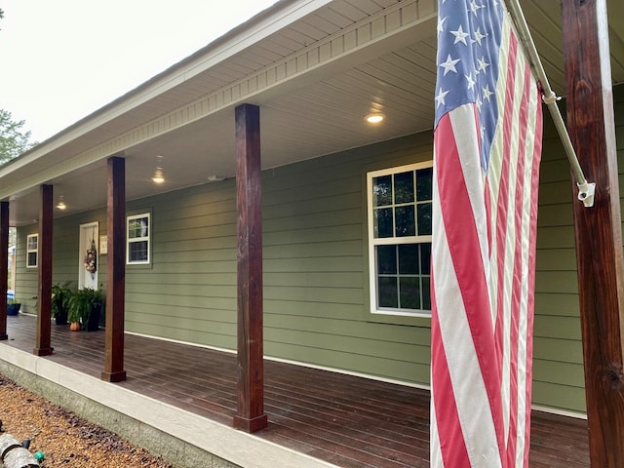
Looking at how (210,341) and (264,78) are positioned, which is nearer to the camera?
(264,78)

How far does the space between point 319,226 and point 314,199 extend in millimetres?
321

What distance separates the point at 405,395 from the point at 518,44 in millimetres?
3307

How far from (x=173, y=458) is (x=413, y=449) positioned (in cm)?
202

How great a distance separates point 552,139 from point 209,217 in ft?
15.0

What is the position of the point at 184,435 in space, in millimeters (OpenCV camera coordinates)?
(-1002, 1586, 3486)

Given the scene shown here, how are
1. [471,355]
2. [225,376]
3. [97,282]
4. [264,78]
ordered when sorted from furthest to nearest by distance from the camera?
1. [97,282]
2. [225,376]
3. [264,78]
4. [471,355]

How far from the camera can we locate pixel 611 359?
1.50 meters

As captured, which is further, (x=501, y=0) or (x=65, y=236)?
(x=65, y=236)

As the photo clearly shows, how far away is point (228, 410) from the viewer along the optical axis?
11.5 feet

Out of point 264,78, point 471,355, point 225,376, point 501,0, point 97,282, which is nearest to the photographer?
point 471,355

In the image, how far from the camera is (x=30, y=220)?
37.7 feet

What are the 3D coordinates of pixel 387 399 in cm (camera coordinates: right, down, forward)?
(64, 140, 376)

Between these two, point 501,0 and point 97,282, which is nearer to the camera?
point 501,0

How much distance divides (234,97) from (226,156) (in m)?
1.82

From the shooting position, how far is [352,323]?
4594 mm

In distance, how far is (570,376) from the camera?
10.6 ft

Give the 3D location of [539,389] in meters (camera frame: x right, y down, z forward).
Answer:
(1.74, 1.19, 3.38)

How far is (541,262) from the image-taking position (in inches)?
133

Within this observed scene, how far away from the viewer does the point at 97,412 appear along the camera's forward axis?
15.2ft

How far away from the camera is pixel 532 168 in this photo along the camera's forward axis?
1.26 metres

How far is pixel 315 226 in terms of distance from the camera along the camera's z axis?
500 cm

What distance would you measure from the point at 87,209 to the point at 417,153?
7915 millimetres
